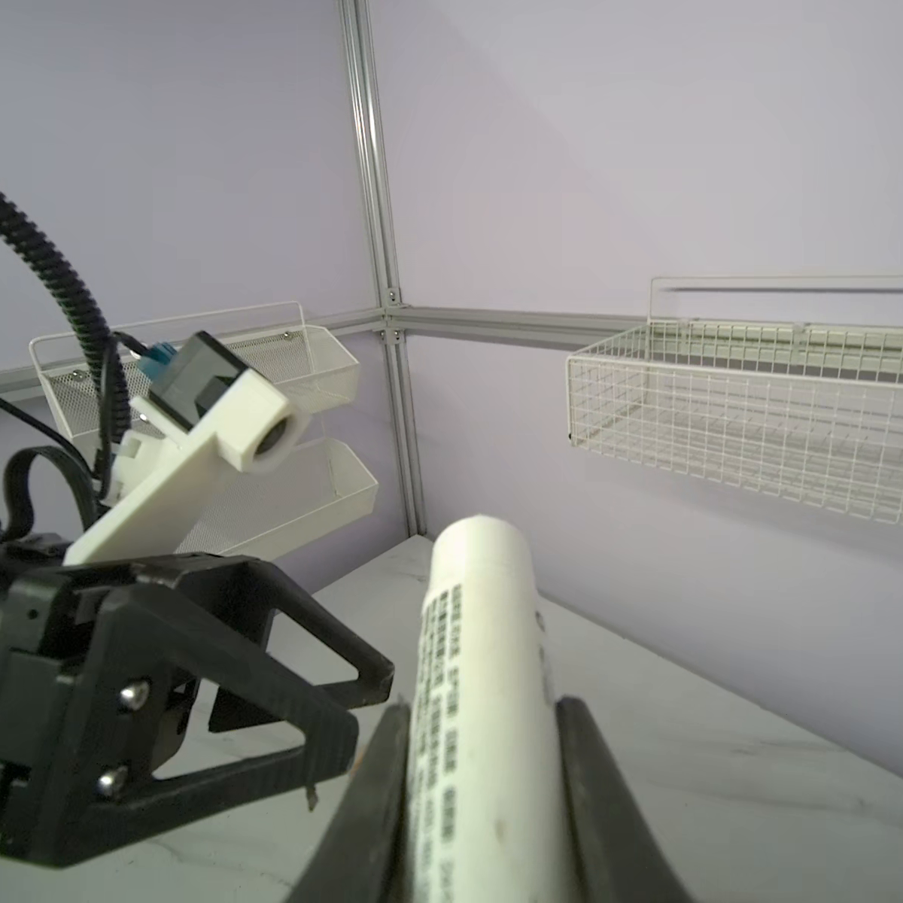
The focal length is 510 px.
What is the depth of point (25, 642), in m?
0.14
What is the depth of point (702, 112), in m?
0.47
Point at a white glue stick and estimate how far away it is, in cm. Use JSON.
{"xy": [486, 844], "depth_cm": 6.0}
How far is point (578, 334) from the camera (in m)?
0.63
